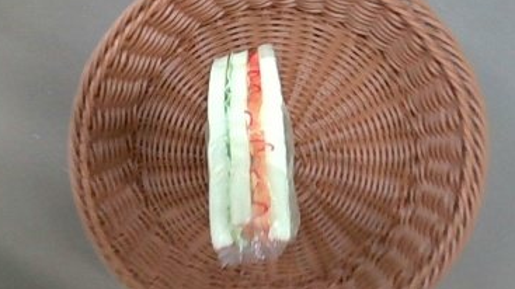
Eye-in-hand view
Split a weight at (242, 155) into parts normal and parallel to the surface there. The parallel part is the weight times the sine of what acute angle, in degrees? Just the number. 42
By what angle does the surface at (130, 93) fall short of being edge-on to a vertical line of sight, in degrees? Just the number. 30
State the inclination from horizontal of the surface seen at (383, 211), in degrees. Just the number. 6
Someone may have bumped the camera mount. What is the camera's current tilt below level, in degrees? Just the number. 80
